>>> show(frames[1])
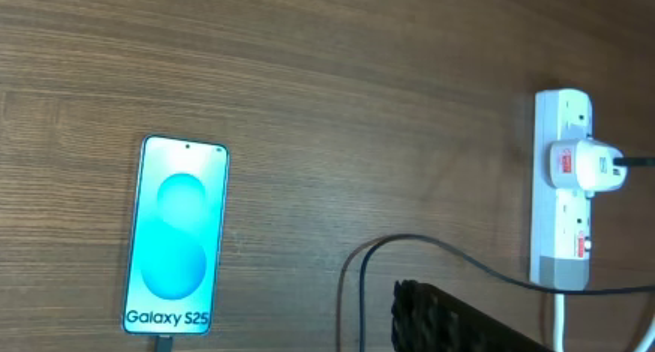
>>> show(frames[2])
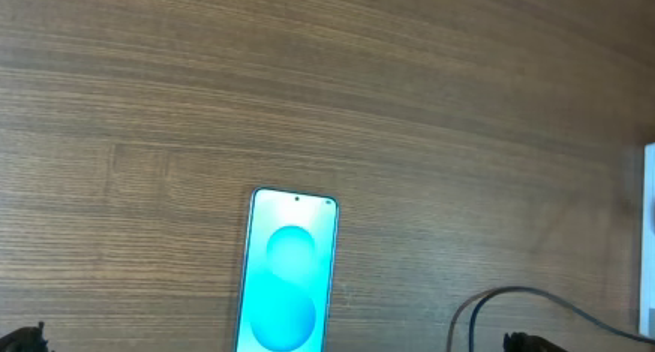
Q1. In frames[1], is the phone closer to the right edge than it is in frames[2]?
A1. no

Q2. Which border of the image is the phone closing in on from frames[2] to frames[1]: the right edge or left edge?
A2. left edge

